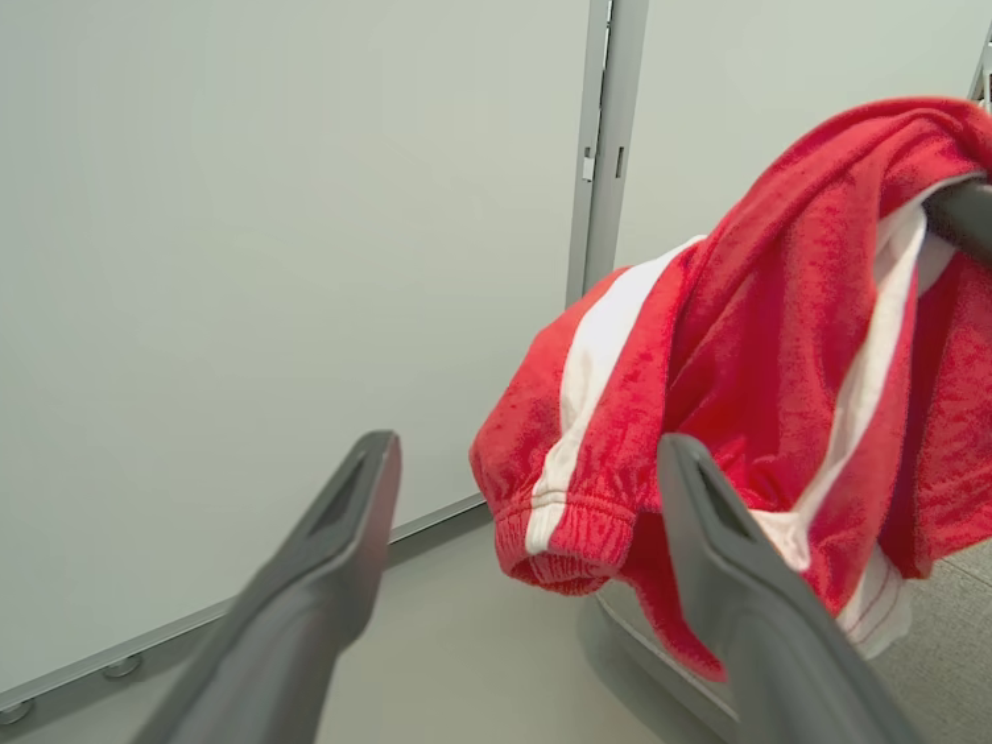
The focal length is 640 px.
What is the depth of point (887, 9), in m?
0.951
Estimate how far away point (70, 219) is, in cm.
45.5
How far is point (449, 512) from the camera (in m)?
0.842
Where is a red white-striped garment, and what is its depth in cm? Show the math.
Location: (723, 348)
Endpoints: (707, 236), (934, 560)
Span in the image = √((934 − 707)² + (560 − 236)²) = 396 px
Actual span ≈ 11.0 cm
Distance from the camera = focal length × actual span ÷ span in the image = 640 × 11.0 ÷ 396 = 17.8 cm
